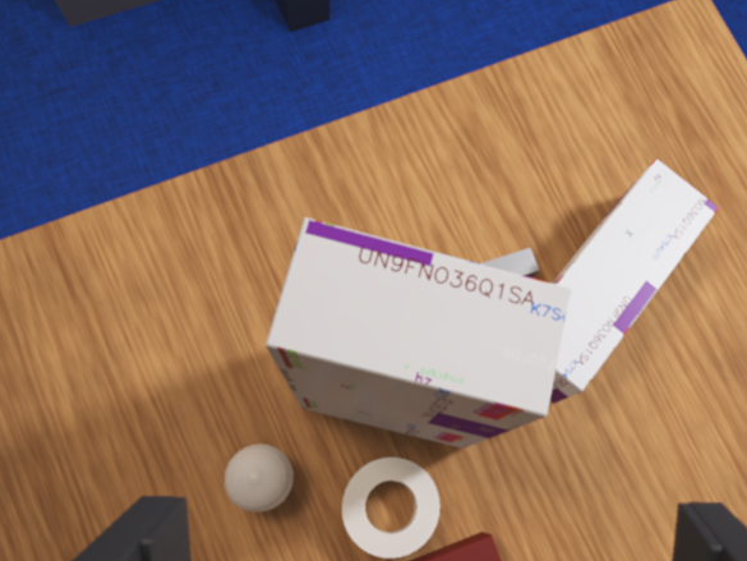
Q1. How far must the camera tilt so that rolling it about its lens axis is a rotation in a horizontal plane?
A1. around 18 degrees

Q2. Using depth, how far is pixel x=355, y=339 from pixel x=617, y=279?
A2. around 0.22 metres

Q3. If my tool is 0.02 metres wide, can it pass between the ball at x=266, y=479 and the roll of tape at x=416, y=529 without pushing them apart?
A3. yes

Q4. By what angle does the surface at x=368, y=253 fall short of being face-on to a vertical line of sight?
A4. around 0 degrees

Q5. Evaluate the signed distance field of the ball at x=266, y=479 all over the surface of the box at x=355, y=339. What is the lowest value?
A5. around 0.03 metres

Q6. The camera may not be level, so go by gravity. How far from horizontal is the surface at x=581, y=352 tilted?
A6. around 0 degrees

